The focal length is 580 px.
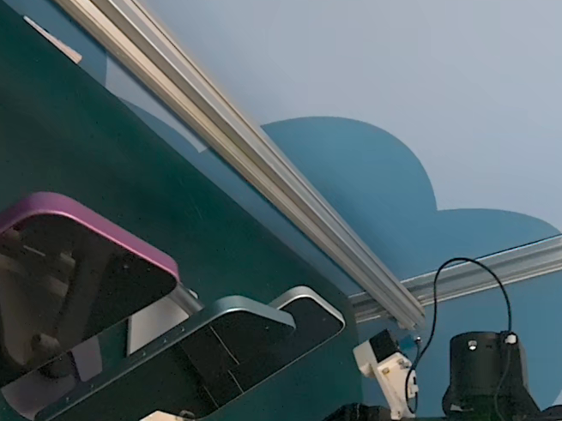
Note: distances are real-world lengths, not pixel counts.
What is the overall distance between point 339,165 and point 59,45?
0.284 m

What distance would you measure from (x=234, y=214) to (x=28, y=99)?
24.5 centimetres

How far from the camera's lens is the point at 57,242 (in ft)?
0.657

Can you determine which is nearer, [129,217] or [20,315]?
[20,315]

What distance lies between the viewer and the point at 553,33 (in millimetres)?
497

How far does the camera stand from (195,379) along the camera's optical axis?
0.328 m

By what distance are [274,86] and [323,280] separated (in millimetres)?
331

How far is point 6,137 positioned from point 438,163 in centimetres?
41.9

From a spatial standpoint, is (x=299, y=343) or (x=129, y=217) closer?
(x=299, y=343)

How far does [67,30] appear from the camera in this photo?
468 millimetres

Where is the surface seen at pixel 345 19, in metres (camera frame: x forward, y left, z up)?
(0.480, -0.052, 0.132)

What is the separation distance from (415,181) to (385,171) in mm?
41

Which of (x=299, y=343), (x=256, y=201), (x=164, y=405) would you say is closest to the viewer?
(x=164, y=405)

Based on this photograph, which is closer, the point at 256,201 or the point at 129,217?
the point at 129,217

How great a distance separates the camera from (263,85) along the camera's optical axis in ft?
1.742

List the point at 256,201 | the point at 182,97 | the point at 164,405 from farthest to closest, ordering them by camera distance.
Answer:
the point at 256,201 → the point at 182,97 → the point at 164,405

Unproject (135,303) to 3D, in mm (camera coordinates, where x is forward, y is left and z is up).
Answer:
(240, 60, -38)

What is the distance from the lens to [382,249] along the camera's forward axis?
0.787 m

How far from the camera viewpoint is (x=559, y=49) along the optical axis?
0.511m

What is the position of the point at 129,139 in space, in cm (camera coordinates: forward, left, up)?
(51.4, 12.5, 4.9)

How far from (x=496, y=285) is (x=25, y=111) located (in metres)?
0.657

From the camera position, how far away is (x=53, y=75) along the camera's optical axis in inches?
18.09

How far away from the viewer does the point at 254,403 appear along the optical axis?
548 mm
